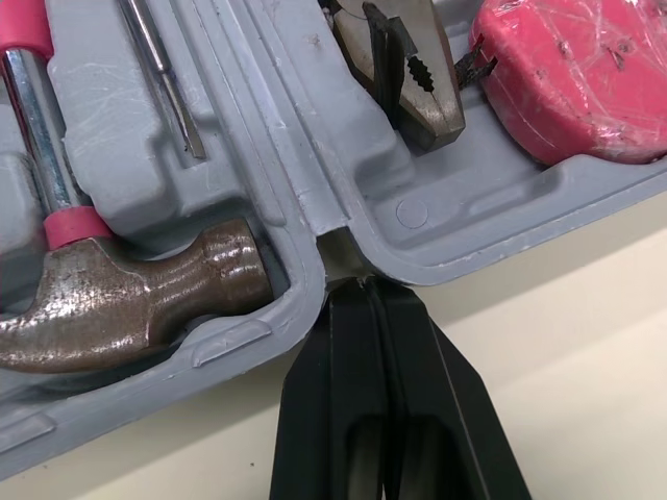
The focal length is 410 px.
> Give me the range from the camera to the surface at [564, 30]. In centimeters, please.
9.9 centimeters
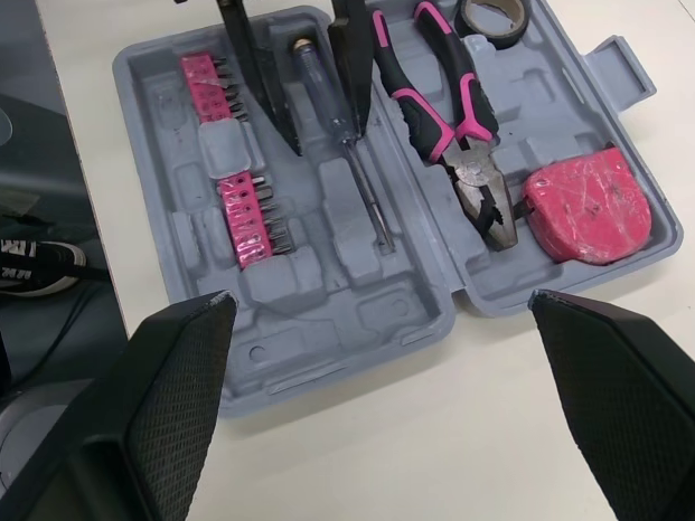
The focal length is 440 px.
> Give me the range from the camera to the surface at [541, 114]. In centimeters, please.
24.4 centimeters
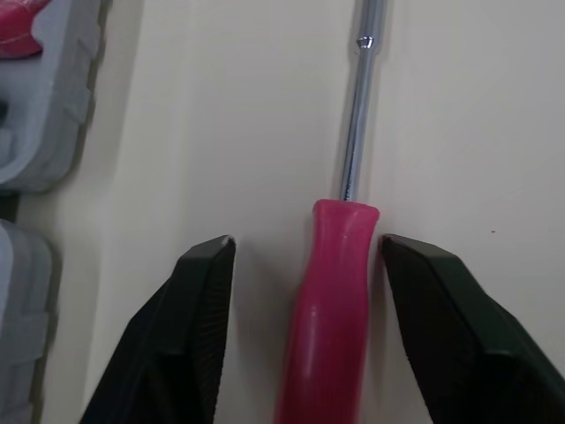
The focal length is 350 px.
> Give me the range from the camera to the surface at [76, 229]. In centimeters, please.
11.4 centimeters
